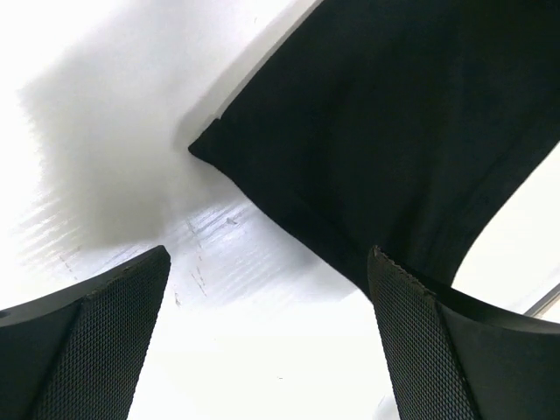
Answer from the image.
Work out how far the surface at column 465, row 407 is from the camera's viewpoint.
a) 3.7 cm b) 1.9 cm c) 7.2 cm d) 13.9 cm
c) 7.2 cm
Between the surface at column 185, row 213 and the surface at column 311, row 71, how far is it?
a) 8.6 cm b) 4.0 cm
a) 8.6 cm
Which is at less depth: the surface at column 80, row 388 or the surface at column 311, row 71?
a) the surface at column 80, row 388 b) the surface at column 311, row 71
a) the surface at column 80, row 388
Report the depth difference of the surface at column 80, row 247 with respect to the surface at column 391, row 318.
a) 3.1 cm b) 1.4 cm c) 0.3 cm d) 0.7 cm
a) 3.1 cm
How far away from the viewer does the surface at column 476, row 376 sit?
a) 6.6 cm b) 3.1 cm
a) 6.6 cm
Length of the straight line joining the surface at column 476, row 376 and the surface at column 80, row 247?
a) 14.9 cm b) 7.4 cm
a) 14.9 cm
